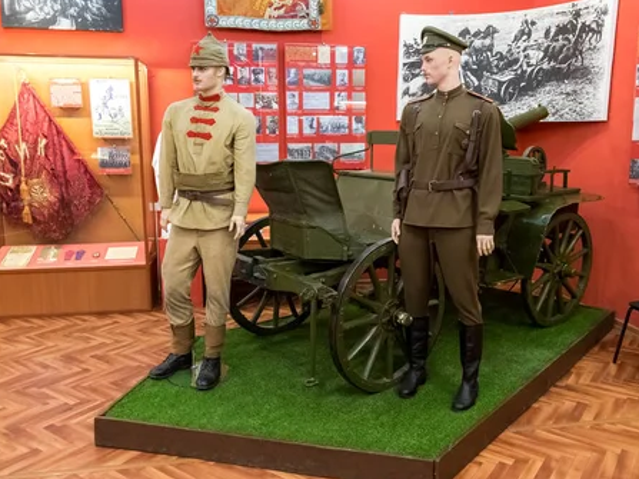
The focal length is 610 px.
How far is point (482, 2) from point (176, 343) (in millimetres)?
4265

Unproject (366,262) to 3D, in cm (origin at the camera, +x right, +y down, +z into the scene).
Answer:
(24, 12, 307)

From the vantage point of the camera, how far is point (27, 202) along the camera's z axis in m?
5.24

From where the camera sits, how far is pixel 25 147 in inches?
203

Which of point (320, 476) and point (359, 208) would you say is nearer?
point (320, 476)

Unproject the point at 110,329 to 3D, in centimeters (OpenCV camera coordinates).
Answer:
(-161, 69, 474)

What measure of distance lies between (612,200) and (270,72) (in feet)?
10.2

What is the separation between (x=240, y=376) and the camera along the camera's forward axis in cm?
350

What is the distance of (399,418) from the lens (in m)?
2.99

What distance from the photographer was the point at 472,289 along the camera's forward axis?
3031mm

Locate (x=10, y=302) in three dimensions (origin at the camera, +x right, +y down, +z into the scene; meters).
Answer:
(-2.50, 0.51, 5.00)

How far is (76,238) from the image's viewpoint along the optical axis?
548cm

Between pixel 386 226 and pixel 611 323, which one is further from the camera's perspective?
pixel 611 323

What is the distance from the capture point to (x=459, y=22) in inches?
219

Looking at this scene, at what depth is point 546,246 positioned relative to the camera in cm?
428

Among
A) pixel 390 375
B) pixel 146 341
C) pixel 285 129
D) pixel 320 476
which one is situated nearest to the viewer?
pixel 320 476

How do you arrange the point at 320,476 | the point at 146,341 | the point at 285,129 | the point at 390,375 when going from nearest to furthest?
1. the point at 320,476
2. the point at 390,375
3. the point at 146,341
4. the point at 285,129

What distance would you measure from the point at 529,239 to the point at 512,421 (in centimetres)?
127

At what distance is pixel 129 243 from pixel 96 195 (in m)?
0.51

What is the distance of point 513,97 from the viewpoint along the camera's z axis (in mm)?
5456

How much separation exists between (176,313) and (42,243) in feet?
8.52

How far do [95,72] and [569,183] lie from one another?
420cm

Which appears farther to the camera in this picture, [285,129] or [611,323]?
[285,129]
